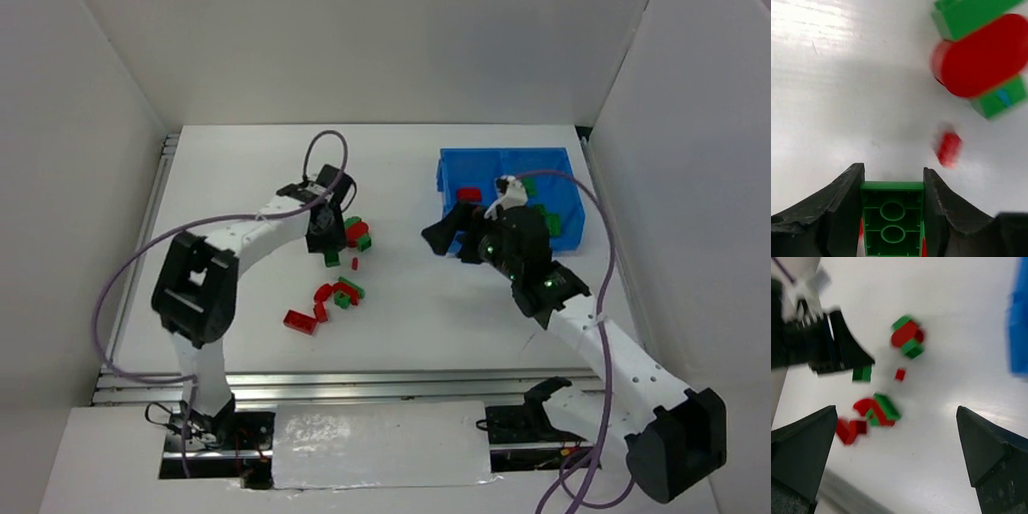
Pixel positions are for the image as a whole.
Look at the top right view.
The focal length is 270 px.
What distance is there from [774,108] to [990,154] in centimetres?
17.3

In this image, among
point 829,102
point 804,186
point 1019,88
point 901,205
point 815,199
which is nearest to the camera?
point 815,199

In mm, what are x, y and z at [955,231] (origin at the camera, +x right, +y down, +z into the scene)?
(13, 24, 61)

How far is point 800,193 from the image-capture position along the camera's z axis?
22.1 cm

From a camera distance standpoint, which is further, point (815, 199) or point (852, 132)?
point (852, 132)

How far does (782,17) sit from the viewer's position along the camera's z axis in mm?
175

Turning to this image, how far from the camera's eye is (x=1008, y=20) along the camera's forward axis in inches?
6.19

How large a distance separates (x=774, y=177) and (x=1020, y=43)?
7.91 inches

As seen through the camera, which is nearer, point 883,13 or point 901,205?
point 901,205

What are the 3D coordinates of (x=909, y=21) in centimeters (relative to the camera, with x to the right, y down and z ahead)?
(0.7, -7.1, 18.2)

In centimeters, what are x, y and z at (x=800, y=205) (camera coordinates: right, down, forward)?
(-3.3, 2.6, 8.9)

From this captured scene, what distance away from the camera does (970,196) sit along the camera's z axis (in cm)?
23.7

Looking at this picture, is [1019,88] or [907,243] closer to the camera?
[907,243]

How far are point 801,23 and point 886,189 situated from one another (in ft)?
0.399

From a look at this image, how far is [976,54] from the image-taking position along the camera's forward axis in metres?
0.162

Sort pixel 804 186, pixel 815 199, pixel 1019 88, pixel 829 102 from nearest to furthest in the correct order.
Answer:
pixel 815 199 → pixel 1019 88 → pixel 829 102 → pixel 804 186

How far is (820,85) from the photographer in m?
0.192

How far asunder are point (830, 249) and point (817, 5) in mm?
152

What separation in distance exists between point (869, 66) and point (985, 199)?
15.4 cm

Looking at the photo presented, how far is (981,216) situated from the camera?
78 millimetres

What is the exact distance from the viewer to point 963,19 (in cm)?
15.5

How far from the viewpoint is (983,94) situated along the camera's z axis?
0.566ft

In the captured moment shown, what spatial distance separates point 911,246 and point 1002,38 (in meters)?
0.131
